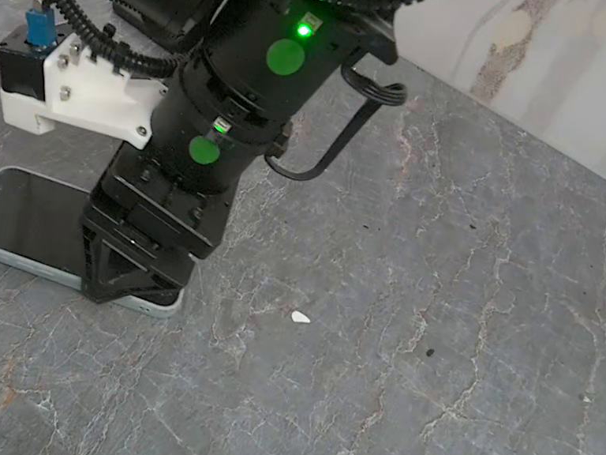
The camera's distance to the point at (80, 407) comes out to 26.7 centimeters.
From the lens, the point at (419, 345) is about 39.8 centimeters away.
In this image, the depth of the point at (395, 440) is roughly 34.1 centimeters.
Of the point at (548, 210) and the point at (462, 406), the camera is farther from the point at (548, 210).
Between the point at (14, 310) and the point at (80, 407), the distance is 7.0 centimeters.
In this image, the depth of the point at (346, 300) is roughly 40.0 centimeters.
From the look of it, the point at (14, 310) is 28.5 centimeters from the camera.
